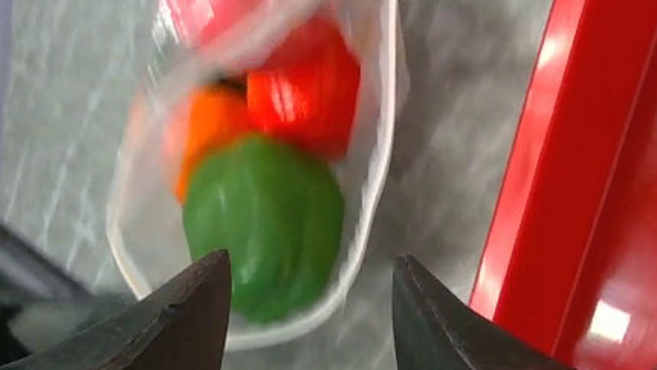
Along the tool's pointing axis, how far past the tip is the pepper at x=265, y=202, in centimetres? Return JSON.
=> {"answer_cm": 8.9}
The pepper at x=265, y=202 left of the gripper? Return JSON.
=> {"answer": true}
